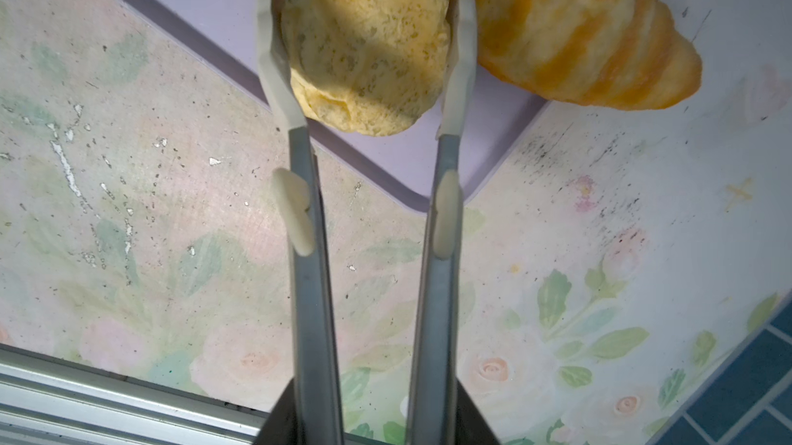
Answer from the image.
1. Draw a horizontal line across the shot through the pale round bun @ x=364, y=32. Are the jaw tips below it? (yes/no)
Yes
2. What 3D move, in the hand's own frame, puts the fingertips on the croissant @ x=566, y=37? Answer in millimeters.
Right: 90 mm, up: 85 mm, forward: 99 mm
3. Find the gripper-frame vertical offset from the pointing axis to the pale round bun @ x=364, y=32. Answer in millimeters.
Up: 87 mm
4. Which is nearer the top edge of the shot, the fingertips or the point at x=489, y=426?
The fingertips
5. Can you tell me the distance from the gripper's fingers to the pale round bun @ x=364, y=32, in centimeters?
12 cm
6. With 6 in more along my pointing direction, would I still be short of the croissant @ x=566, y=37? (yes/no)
No
